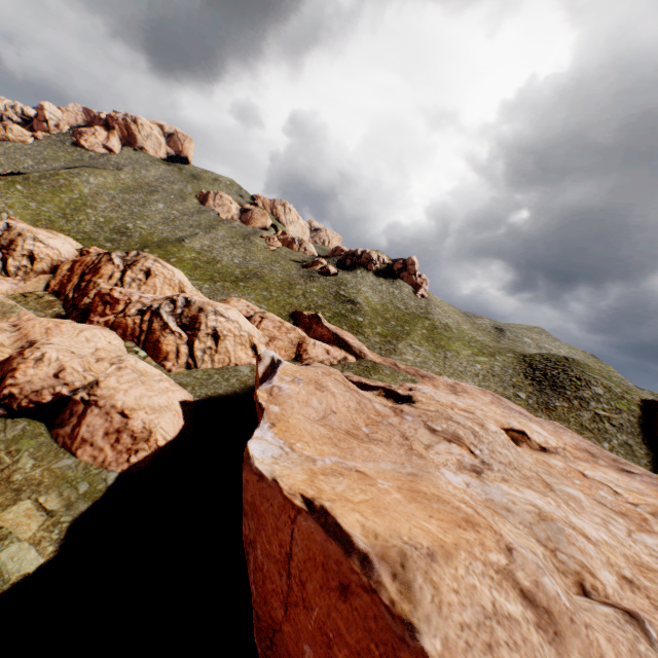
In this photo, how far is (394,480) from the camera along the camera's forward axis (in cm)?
1390

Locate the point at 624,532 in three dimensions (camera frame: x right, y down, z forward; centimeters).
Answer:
(1693, 1163, 1884)

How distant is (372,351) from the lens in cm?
4675

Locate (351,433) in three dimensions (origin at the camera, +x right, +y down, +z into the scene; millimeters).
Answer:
(1380, 6517, 20547)

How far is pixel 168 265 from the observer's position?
154 feet

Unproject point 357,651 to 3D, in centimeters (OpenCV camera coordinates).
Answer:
(67, 768, 784)

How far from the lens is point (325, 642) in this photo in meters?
8.51

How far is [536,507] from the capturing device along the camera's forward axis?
53.1 feet

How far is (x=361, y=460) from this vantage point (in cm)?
1658

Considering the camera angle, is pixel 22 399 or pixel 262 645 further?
pixel 22 399

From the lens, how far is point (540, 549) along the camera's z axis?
518 inches

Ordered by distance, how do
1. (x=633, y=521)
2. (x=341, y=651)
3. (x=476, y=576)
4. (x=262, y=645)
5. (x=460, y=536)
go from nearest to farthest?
1. (x=341, y=651)
2. (x=476, y=576)
3. (x=460, y=536)
4. (x=262, y=645)
5. (x=633, y=521)

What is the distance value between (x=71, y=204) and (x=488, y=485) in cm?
9122

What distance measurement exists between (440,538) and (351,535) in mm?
3170

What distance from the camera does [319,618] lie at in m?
8.76

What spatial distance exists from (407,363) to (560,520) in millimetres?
29303

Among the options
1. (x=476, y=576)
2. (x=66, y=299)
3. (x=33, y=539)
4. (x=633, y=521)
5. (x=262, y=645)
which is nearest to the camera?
(x=476, y=576)

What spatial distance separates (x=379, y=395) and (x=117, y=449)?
20610 mm

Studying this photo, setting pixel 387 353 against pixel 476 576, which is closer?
pixel 476 576

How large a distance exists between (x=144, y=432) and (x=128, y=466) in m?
2.17

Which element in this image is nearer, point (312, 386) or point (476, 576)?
point (476, 576)

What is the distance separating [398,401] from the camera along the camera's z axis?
2911cm

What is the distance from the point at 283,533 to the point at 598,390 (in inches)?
1998
